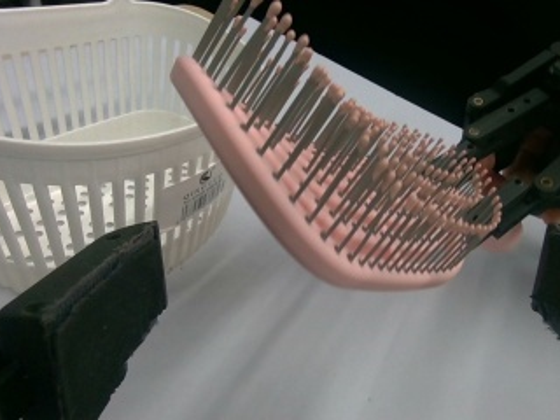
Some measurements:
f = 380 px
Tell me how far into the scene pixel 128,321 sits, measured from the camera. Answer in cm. Approximately 8 cm.
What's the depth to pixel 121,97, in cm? Approximately 26 cm.
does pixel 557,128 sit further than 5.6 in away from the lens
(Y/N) Y.
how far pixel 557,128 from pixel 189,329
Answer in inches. Approximately 9 in.
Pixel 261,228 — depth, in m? Approximately 0.27 m.
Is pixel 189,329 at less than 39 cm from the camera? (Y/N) Y.
